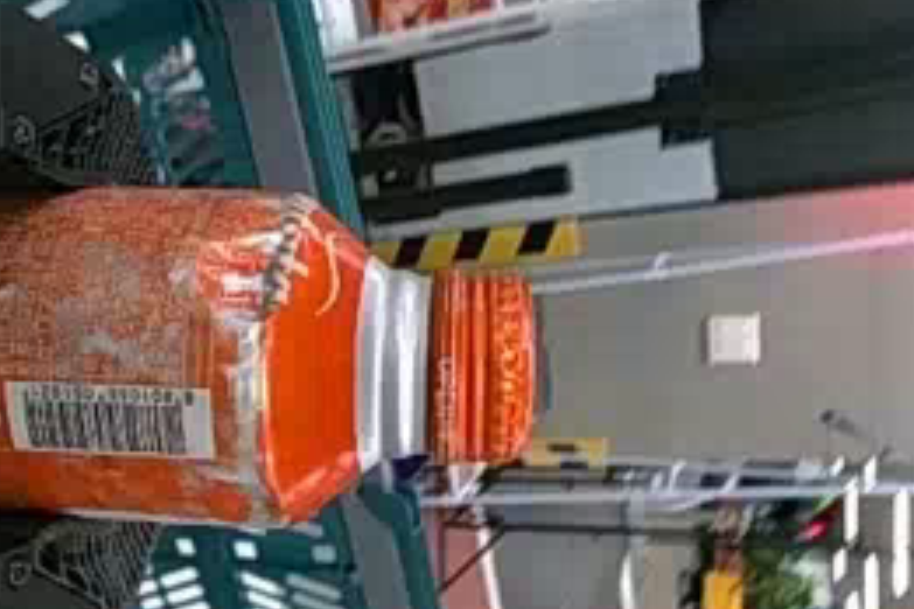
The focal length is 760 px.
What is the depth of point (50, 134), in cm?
13.5
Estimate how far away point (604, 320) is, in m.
2.101
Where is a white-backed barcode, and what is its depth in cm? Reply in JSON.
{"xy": [110, 421], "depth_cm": 12.4}
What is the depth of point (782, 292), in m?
1.905
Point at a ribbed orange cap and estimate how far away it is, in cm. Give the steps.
Location: (485, 365)
Endpoints: (483, 271), (483, 463)
Size in pixels = 463 - 271 = 192 px
True size ≈ 3.8 cm
Depth = focal length · true size / size in pixels = 760 · 3.8 / 192 = 15.0 cm
